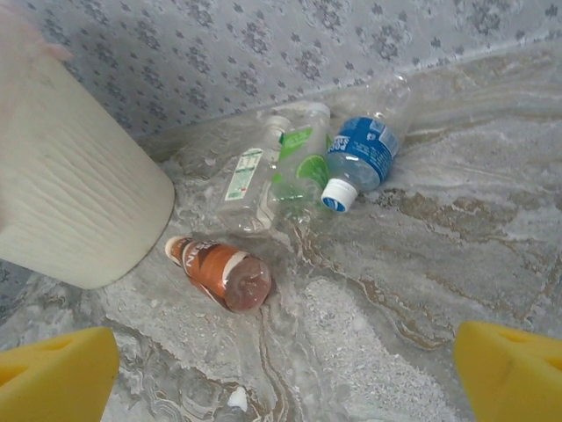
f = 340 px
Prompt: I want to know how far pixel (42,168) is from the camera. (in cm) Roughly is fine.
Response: Depth: 36 cm.

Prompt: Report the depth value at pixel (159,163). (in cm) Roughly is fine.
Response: Around 63 cm.

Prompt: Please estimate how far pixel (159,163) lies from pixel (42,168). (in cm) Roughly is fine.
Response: Close to 27 cm.

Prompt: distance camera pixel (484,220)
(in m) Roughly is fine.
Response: It's about 0.29 m away.

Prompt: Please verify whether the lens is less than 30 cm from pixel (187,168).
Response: nope

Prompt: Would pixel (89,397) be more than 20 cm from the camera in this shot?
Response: nope

